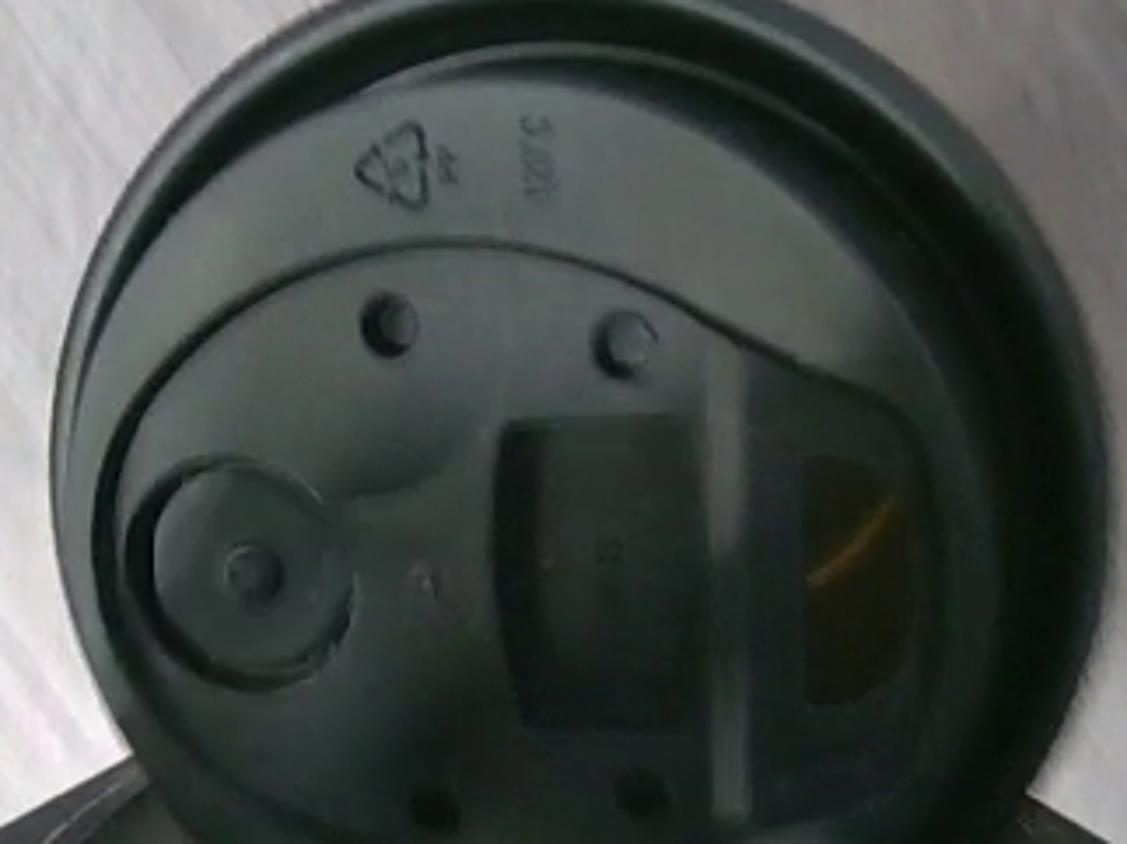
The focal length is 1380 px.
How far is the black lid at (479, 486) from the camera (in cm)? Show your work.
Actual size ~ 8.2 cm
Opposite edges: (57, 486), (1104, 486)
Size in pixels = 1104 - 57 = 1047 px
Depth = focal length * actual size / size in pixels = 1380 * 8.2 / 1047 = 10.8 cm
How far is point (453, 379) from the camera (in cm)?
10.0
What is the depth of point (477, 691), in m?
0.11
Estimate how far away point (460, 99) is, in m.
0.09
